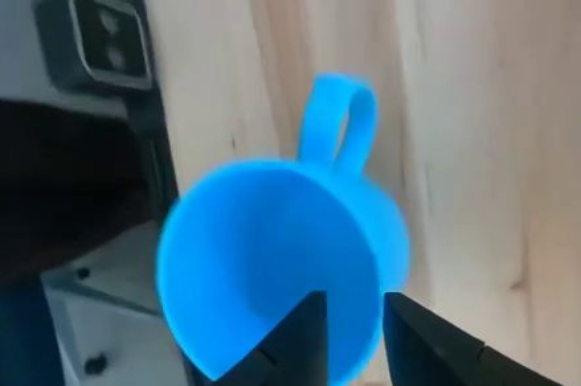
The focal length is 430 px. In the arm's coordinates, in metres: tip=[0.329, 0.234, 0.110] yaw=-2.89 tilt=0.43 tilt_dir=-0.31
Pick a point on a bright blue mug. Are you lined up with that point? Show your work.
Bright blue mug: at (283, 229)
Going straight down, the gripper lands at: (400, 275)
Gap right in the image ≈ -0.074 m
Gap up in the image ≈ 0.007 m
Image right, in the arm's axes = (cos(yaw), sin(yaw)) = (cos(-2.89), sin(-2.89)) = (-0.969, -0.249)
Image up, in the arm's axes = (-sin(yaw), cos(yaw)) = (0.249, -0.969)
Move = gap right · image right + gap up · image up = -0.074 · (-0.969, -0.249) + 0.007 · (0.249, -0.969) = (0.073, 0.012) m
Goal = tip + move = (0.329, 0.234) + (0.073, 0.012) = (0.402, 0.246) m
Length of the move = √(0.073² + 0.012²) = 0.074 m
Lined up (within 0.02 m)? 0.074 ≥ 0.02, so no
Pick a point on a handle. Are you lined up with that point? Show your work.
Handle: at (343, 98)
Going straight down, the gripper lands at: (400, 275)
Gap right in the image ≈ -0.020 m
Gap up in the image ≈ 0.060 m
Image right, in the arm's axes = (cos(yaw), sin(yaw)) = (cos(-2.89), sin(-2.89)) = (-0.969, -0.249)
Image up, in the arm's axes = (-sin(yaw), cos(yaw)) = (0.249, -0.969)
Move = gap right · image right + gap up · image up = -0.020 · (-0.969, -0.249) + 0.060 · (0.249, -0.969) = (0.034, -0.053) m
Goal = tip + move = (0.329, 0.234) + (0.034, -0.053) = (0.363, 0.181) m
Length of the move = √(0.034² + (-0.053)²) = 0.063 m
Lined up (within 0.02 m)? 0.063 ≥ 0.02, so no
